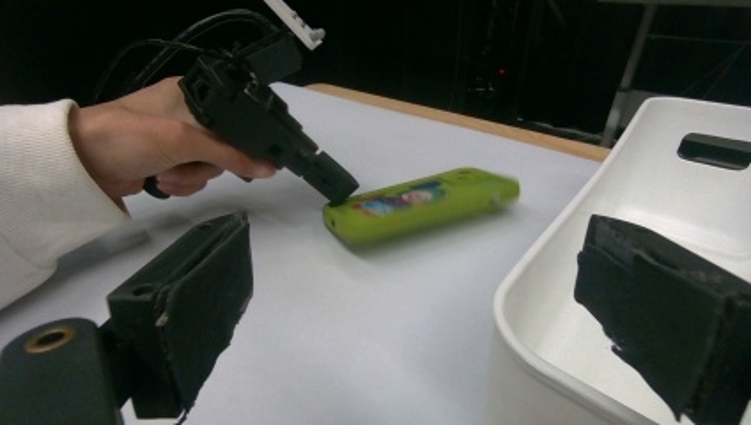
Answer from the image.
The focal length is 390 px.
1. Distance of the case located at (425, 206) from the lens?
Roughly 28.7 cm.
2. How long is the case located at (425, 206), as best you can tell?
Roughly 15.5 cm at its longest.
